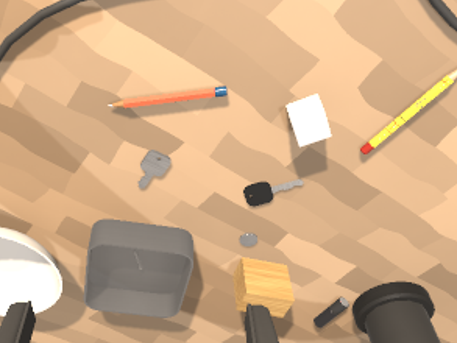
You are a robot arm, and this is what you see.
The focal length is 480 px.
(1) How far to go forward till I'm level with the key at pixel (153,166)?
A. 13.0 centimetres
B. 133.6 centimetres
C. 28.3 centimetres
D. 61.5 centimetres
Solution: C
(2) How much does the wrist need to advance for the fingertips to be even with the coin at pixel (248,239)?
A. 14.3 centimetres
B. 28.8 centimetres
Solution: B
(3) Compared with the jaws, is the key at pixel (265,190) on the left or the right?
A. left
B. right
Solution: B
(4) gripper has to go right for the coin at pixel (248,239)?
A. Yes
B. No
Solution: A
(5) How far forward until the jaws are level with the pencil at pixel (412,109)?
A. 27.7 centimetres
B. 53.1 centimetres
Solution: A
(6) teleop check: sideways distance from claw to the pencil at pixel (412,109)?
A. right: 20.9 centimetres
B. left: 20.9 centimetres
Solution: A
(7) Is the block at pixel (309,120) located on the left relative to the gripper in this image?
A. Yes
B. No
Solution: B
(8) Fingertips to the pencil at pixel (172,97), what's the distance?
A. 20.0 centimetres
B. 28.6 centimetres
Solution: B
